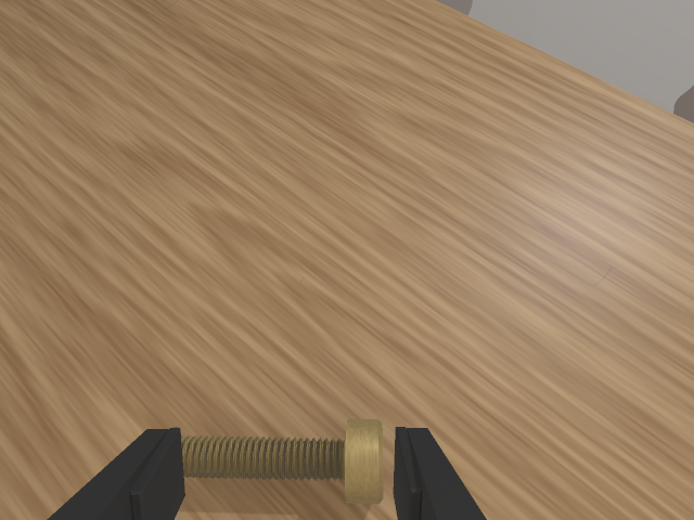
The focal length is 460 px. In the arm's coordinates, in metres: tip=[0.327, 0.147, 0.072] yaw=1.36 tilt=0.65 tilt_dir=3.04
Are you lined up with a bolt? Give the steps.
Bolt: at (295, 459)
Where the gripper would land if lowered vertically: (310, 464)
Gap right in the picture ≈ -0.005 m
Gap up in the picture ≈ 0.002 m
Picture right, in the arm's axes = (cos(yaw), sin(yaw)) = (cos(1.36), sin(1.36)) = (0.209, 0.978)
Picture up, in the arm's axes = (-sin(yaw), cos(yaw)) = (-0.978, 0.209)
Move = gap right × picture right + gap up × picture up = -0.005 × (0.209, 0.978) + 0.002 × (-0.978, 0.209) = (-0.003, -0.004) m
New position = tip + move = (0.327, 0.147) + (-0.003, -0.004) = (0.324, 0.143) m
Length of the move = √((-0.003)² + (-0.004)²) = 0.005 m
Lined up (within 0.02 m)? 0.005 < 0.02, so yes
